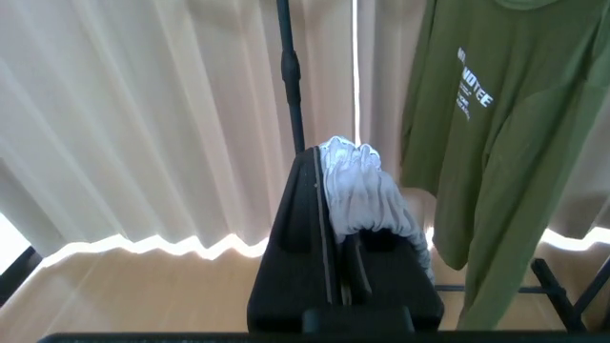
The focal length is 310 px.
Of the spot at pixel (82, 322) and the spot at pixel (404, 52), is the latter farther from the camera?
No

Ranking the spot at pixel (71, 152) and the spot at pixel (511, 264) by distance from the camera, which comes out farther?
The spot at pixel (71, 152)

Is the spot at pixel (315, 88) in excess of 60 centimeters from the lens?
Yes

Distance of the spot at pixel (491, 239) from the lens?
50.6 centimeters

Estimate depth: the spot at pixel (107, 318).
110.6 centimeters

I need the actual distance from the spot at pixel (107, 318) to the spot at pixel (491, 239), not the on-screen one.
124.2 centimeters

